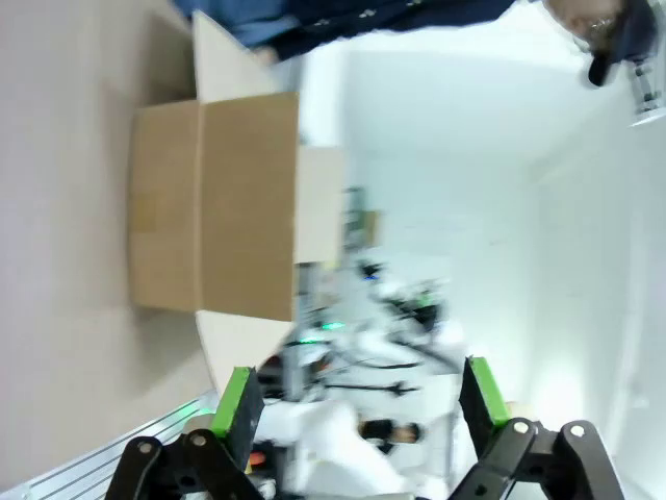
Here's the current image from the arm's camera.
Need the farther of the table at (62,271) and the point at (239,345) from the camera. Looks like the point at (239,345).
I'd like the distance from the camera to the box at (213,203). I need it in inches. The box at (213,203) sits about 16.1 inches away.
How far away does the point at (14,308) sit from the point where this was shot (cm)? Maybe 25.4 centimeters.
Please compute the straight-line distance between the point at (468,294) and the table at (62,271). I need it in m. That's roughly 3.144 meters.
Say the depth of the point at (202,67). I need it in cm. Somewhere near 40.3 centimeters.
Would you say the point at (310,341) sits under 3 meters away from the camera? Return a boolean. true
